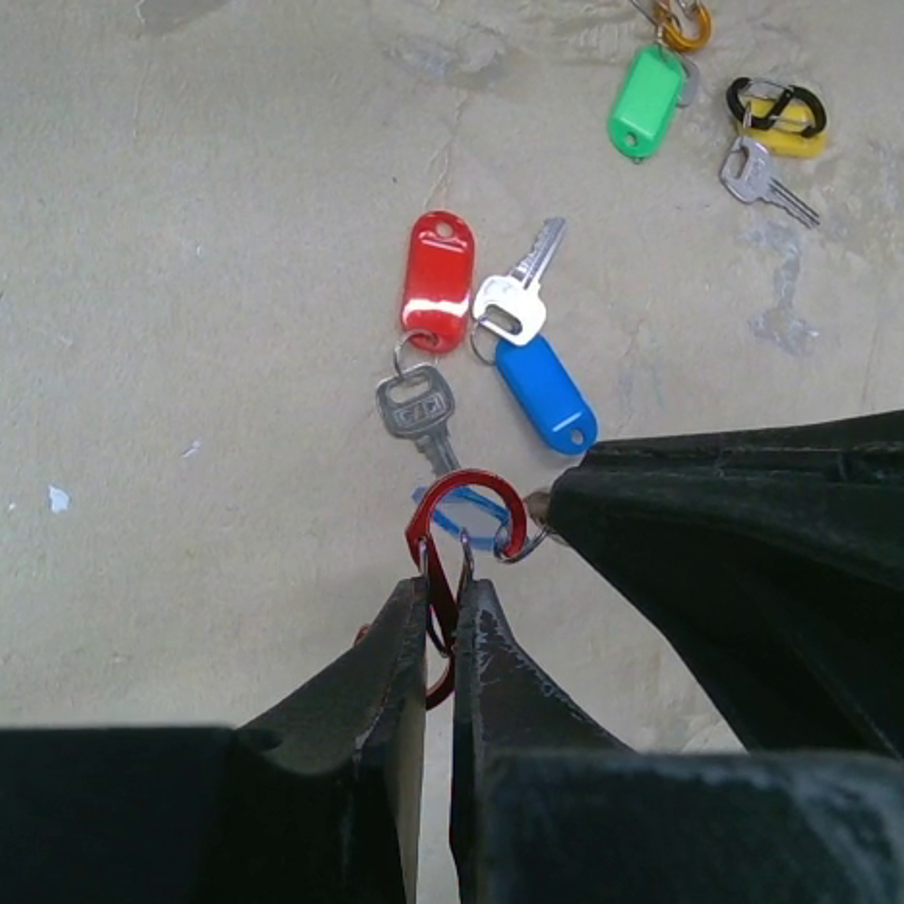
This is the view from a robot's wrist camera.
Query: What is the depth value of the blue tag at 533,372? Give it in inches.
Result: Seen from the camera, the blue tag at 533,372 lies at a depth of 10.1 in.
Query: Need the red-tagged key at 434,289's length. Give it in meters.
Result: Physically, the red-tagged key at 434,289 is about 0.048 m in length.
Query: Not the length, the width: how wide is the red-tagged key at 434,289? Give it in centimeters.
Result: For the red-tagged key at 434,289, the width is 2.1 cm.
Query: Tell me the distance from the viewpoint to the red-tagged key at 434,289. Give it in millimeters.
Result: From the viewpoint of this photo, the red-tagged key at 434,289 is 247 mm away.
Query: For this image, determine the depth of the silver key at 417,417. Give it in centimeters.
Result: The silver key at 417,417 appears at a camera distance of 24.4 cm.
